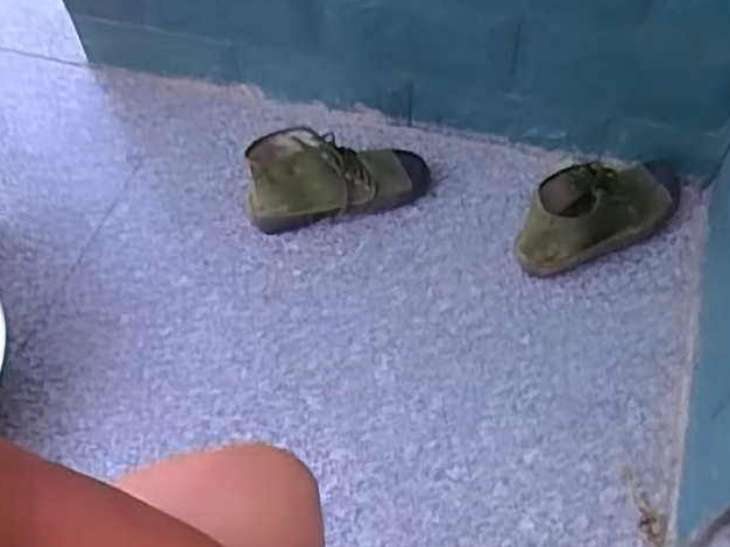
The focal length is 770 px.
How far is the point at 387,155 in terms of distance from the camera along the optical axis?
1085mm

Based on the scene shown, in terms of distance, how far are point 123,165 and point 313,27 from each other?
13.16 inches

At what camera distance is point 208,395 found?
3.071 feet

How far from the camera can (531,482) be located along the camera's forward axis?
0.869m

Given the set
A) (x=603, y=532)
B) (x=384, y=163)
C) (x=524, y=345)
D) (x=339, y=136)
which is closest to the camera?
(x=603, y=532)

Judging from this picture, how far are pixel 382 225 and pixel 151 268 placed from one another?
316 mm

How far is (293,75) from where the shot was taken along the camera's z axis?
1.121 meters

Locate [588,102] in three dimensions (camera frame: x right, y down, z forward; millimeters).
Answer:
(299, -229, 1038)

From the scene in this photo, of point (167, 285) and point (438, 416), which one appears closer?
point (438, 416)

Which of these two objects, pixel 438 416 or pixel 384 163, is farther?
pixel 384 163

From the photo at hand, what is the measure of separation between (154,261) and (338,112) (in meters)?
0.361

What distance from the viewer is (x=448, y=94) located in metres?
1.090

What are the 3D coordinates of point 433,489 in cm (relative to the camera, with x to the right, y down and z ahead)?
(7.7, 24.2, 86.1)

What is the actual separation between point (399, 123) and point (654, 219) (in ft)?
1.274

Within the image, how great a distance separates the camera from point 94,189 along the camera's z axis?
1.083 m

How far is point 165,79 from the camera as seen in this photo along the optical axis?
3.726 feet

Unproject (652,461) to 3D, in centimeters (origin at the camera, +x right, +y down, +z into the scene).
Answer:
(32.1, 21.0, 86.6)

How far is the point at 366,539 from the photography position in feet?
2.747

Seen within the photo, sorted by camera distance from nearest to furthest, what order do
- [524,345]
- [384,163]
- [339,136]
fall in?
[524,345]
[384,163]
[339,136]

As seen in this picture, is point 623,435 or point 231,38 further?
point 231,38

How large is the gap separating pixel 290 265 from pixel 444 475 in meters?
0.338

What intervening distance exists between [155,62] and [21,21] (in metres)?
0.266

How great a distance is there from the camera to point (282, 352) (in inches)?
37.57
